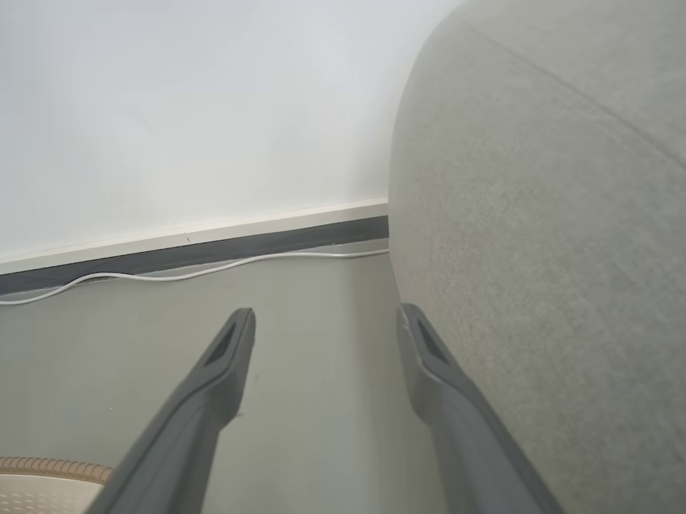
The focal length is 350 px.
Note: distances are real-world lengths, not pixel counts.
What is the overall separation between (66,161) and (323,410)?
47.0 cm

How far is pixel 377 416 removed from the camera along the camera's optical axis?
1.251 ft

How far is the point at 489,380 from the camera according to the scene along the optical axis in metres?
0.15

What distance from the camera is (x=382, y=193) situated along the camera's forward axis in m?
0.56

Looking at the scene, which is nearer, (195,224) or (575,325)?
(575,325)

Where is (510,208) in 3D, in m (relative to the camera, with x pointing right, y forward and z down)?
(0.063, 0.140, -0.019)

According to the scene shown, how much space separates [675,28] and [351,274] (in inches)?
17.73

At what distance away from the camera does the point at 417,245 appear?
253mm

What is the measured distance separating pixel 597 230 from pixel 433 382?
6.8 centimetres

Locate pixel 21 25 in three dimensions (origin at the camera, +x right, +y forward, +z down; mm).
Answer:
(-338, 350, -246)

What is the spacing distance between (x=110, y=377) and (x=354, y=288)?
1.181ft

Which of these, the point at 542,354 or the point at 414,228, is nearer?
the point at 542,354

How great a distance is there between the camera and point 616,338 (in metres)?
0.09

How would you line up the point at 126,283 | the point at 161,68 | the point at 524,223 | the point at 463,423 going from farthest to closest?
the point at 126,283 > the point at 161,68 > the point at 524,223 > the point at 463,423

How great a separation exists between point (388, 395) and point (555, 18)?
35.5 cm

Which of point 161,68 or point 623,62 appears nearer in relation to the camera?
point 623,62

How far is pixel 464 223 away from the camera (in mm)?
173

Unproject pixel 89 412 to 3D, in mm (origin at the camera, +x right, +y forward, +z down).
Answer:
(-322, 410, 196)

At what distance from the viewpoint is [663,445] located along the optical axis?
0.253 feet

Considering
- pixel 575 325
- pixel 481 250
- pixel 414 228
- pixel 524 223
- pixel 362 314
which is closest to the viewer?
pixel 575 325

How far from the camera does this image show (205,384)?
75 mm

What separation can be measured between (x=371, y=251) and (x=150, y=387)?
1.225 feet

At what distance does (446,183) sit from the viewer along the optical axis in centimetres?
19.6
